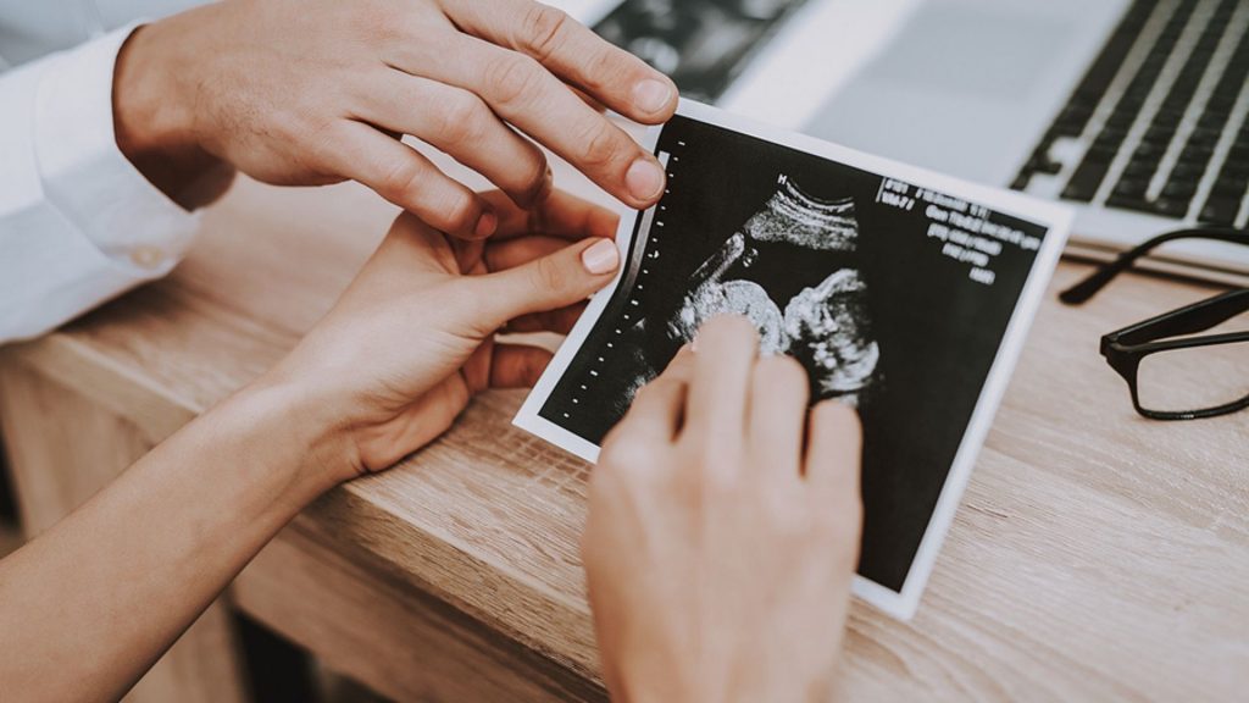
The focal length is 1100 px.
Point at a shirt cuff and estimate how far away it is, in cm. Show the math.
Pixel: (103, 165)
Edge pixels: (57, 60), (150, 278)
Size in the image = sqrt((150 - 57)^2 + (278 - 60)^2) = 237 px
Actual size: about 8.8 cm
Distance from the camera = focal length * actual size / size in the image = 1100 * 8.8 / 237 = 40.8 cm
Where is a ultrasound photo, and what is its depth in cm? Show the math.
Pixel: (817, 305)
Edge pixels: (626, 267), (1016, 350)
Size in the image = sqrt((1016 - 626)^2 + (350 - 267)^2) = 399 px
Actual size: about 11.3 cm
Distance from the camera = focal length * actual size / size in the image = 1100 * 11.3 / 399 = 31.2 cm
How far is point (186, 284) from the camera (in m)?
0.440
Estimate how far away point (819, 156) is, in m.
0.318
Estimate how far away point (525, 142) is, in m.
0.351
